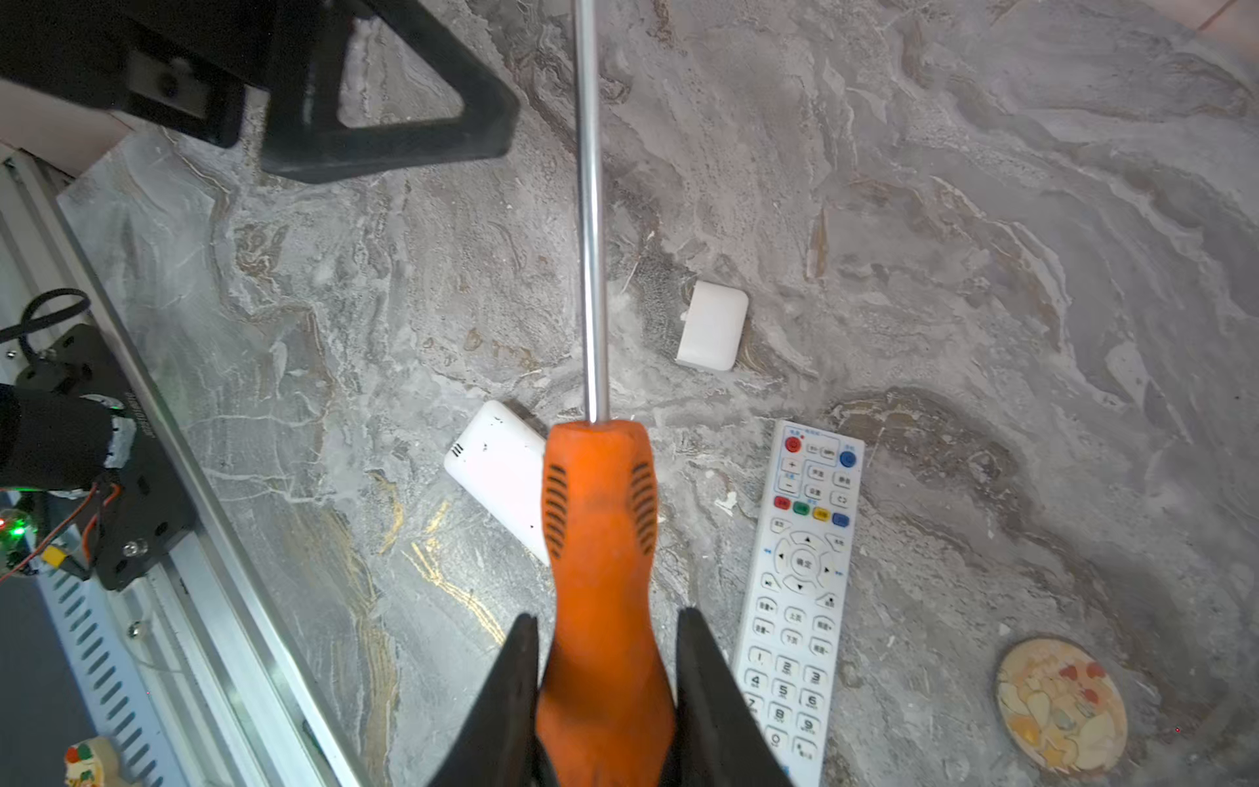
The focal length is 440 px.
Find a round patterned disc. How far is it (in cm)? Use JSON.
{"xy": [1059, 706], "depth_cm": 22.3}
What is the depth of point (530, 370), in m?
0.305
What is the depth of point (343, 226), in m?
0.353
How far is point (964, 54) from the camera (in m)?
0.315
